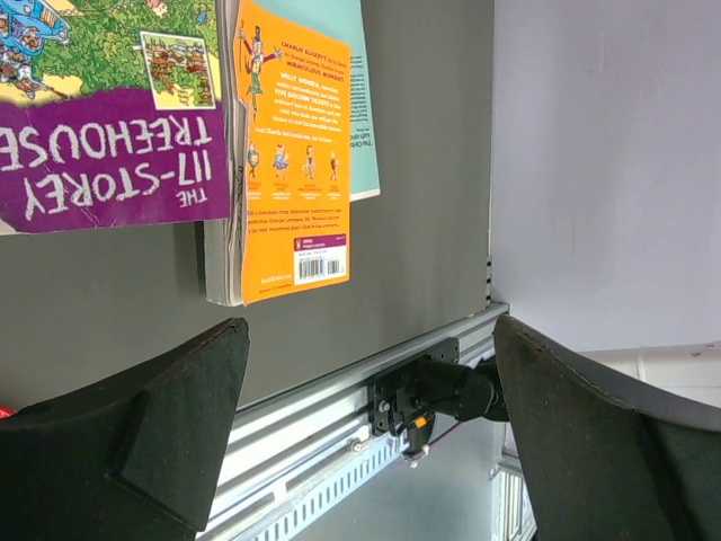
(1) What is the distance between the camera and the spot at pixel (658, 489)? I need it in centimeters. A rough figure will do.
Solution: 6 centimeters
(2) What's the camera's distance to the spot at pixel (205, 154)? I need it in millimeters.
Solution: 256 millimeters
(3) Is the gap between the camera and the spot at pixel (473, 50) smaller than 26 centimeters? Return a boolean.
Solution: False
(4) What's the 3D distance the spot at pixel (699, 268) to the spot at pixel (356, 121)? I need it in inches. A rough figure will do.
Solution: 22 inches
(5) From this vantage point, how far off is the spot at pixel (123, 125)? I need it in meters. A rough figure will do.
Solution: 0.22 meters
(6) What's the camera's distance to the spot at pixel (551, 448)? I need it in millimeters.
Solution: 100 millimeters
